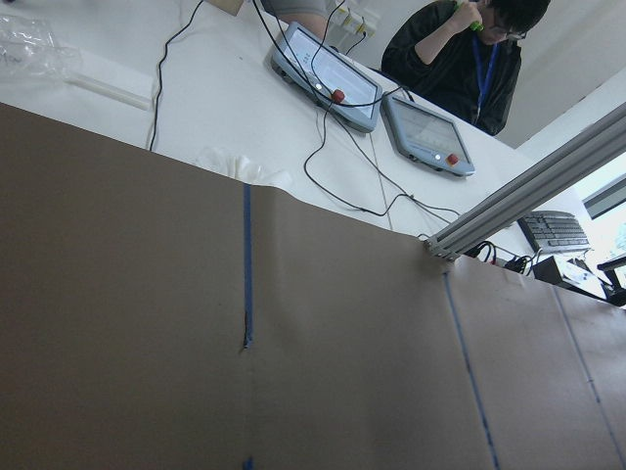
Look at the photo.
<question>Tell me the distance between the camera and point [344, 237]. Answer in inches. Tell me briefly.</question>
<answer>Looks like 28.2 in.</answer>
<question>Okay, how far behind point [67, 161] does point [156, 108] sit in inches? Tell me briefly.</question>
<answer>Approximately 10.5 in.</answer>
<question>does point [467, 23] sit closer to the lens than point [449, 359] does
Write 1 for yes and 0 for no.</question>
<answer>0</answer>
